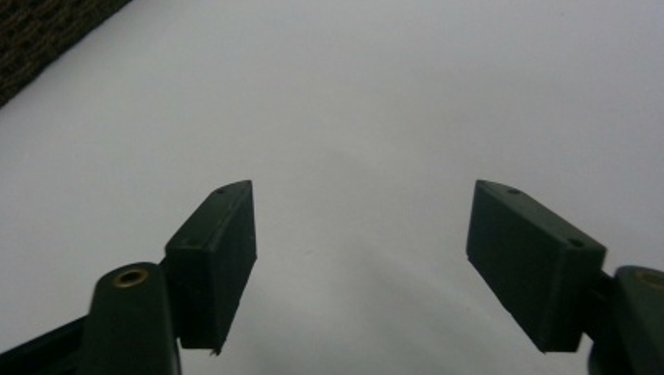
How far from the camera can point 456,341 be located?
14.8cm

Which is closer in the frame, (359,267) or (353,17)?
(359,267)

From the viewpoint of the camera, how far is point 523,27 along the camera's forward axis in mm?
209

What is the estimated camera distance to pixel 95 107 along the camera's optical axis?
0.26m

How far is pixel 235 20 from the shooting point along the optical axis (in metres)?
0.27

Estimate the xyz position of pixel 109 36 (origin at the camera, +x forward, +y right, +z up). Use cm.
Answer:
(29.7, -18.8, 12.7)

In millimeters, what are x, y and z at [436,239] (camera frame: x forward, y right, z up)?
(168, 49, -25)

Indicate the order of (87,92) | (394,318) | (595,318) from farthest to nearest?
1. (87,92)
2. (394,318)
3. (595,318)

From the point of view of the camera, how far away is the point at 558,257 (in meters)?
0.07

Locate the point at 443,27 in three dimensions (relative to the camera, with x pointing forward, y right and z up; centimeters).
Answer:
(22.2, 6.9, 10.0)

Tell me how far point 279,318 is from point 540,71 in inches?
7.43

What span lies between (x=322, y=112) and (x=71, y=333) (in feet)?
0.57

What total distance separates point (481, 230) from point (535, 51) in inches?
6.08

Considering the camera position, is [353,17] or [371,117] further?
[353,17]

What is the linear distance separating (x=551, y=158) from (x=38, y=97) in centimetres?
36.4

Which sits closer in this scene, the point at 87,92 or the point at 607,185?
the point at 607,185

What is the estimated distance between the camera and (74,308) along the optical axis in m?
0.20

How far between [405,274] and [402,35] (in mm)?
151

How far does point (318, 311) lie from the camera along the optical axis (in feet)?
0.54

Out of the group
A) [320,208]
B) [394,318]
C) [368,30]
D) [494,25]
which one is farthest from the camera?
[368,30]

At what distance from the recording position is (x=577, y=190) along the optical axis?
16.4cm

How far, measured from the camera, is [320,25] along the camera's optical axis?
0.25 meters
